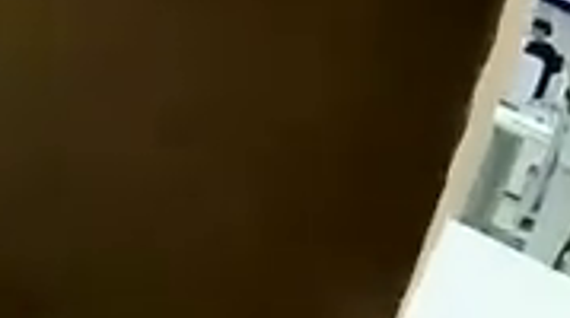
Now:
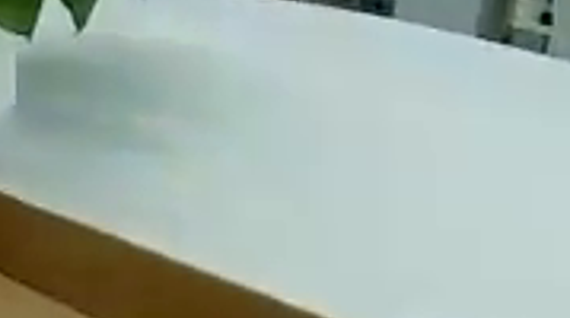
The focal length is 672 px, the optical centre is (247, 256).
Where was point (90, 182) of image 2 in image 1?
hidden
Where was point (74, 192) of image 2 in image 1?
hidden
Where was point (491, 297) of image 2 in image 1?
out of view
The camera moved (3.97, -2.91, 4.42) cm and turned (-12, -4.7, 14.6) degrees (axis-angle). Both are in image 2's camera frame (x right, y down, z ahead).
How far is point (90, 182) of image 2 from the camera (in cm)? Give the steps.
In image 1: hidden, so can't triangulate
Estimated depth ≈ 46.0 cm
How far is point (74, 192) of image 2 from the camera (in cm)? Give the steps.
In image 1: hidden, so can't triangulate
Estimated depth ≈ 45.0 cm
